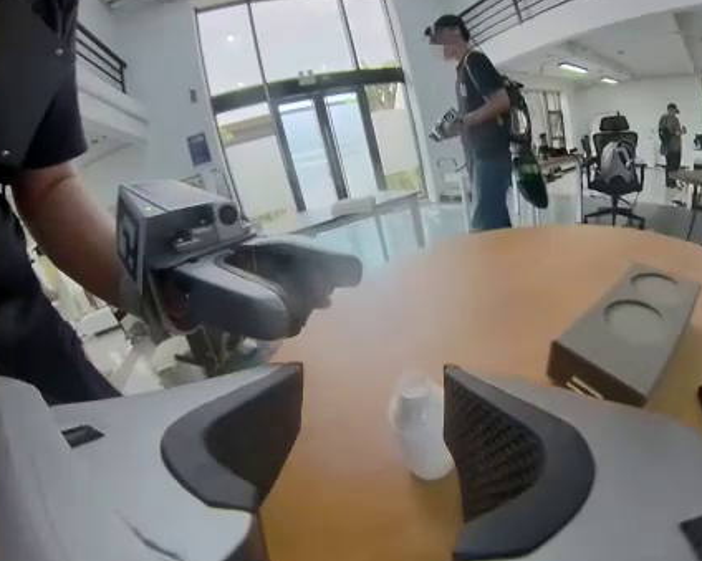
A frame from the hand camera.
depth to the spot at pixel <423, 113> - 4.736 meters
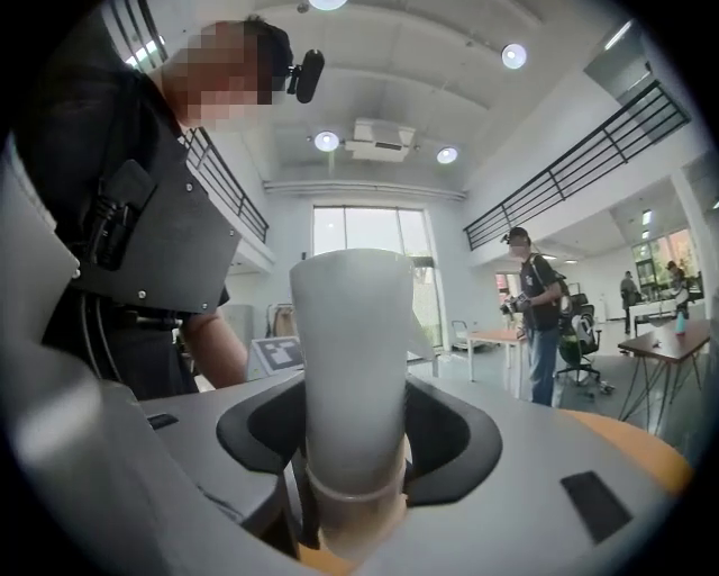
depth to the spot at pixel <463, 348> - 4.749 meters
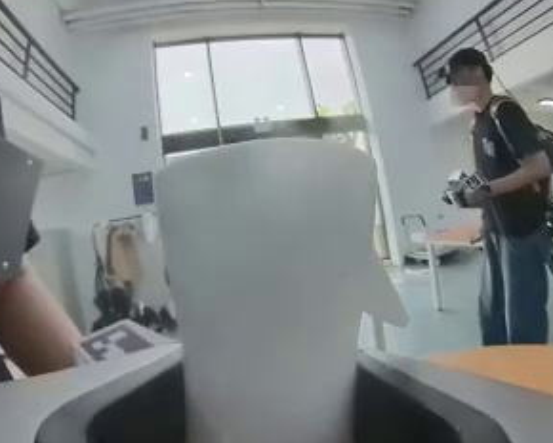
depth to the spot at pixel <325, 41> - 5.899 meters
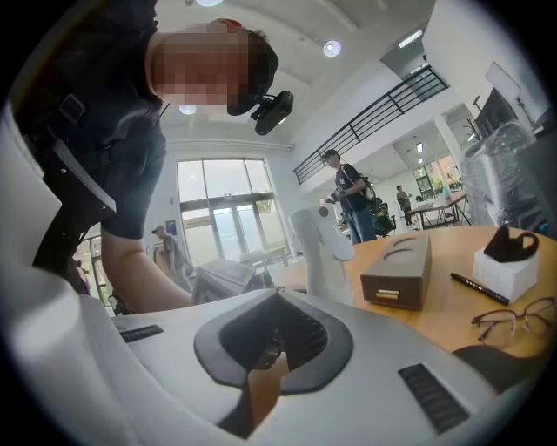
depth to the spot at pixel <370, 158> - 4.229 meters
